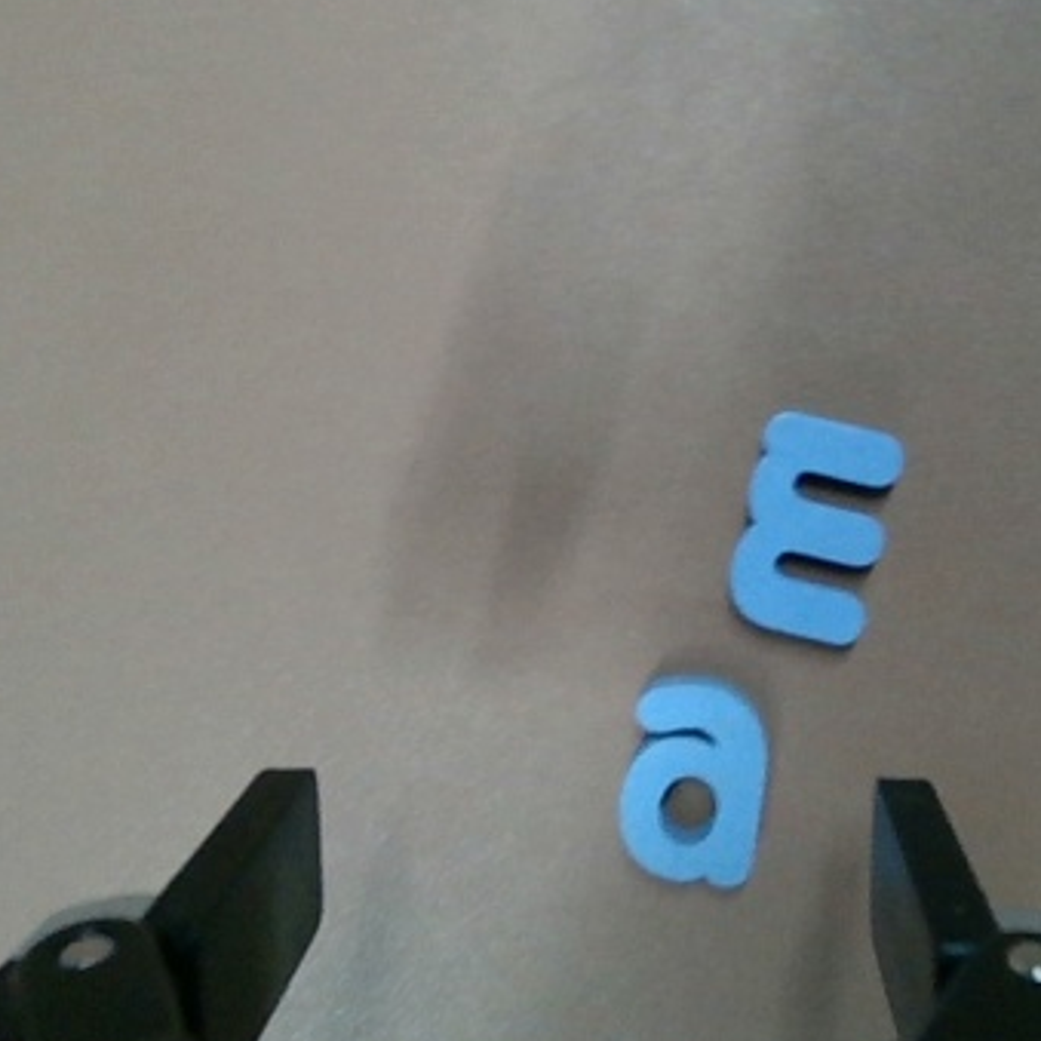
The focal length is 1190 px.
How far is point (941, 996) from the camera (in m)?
0.113
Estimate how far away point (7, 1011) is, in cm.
10.5
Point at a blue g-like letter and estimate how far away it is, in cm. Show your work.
Pixel: (704, 729)
Edges: (678, 883), (712, 680)
Apparent size = sqrt((712 - 678)**2 + (883 - 680)**2) = 206 px
Actual size ~ 3.5 cm
Depth = focal length * actual size / apparent size = 1190 * 3.5 / 206 = 20.2 cm
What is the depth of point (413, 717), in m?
0.209
